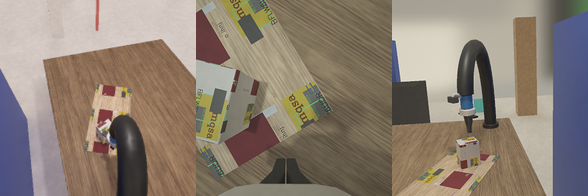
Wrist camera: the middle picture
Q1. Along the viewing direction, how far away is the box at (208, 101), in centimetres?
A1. Around 12.7 cm

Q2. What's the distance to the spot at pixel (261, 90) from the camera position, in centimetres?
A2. Around 21.9 cm

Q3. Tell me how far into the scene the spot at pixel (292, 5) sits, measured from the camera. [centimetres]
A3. Around 22.5 cm

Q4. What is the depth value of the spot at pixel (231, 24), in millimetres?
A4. Around 221 mm

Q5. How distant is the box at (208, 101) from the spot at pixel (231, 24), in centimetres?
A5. Around 15.4 cm

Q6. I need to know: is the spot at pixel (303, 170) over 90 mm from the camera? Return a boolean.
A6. True

